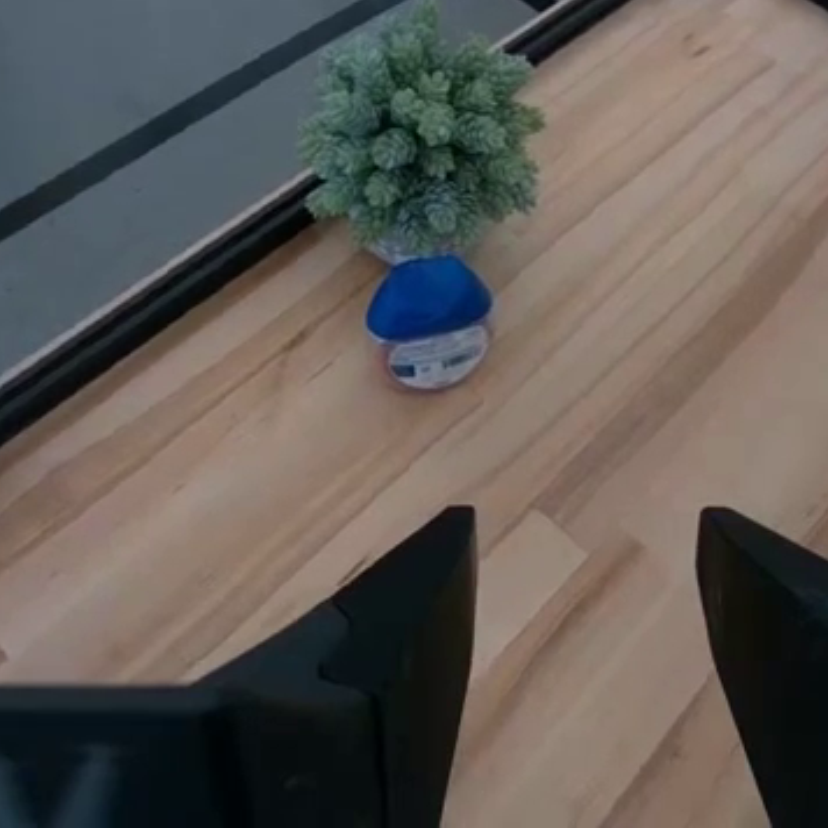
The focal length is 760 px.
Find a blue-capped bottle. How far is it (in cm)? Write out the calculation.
Location: (431, 303)
Opposite edges: (368, 323), (487, 323)
Size in pixels = 487 − 368 = 119 px
Physical size ≈ 6.7 cm
Distance from the camera = focal length × physical size ÷ size in pixels = 760 × 6.7 ÷ 119 = 42.8 cm
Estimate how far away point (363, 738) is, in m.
0.055
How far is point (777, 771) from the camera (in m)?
0.082
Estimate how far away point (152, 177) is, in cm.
160.7
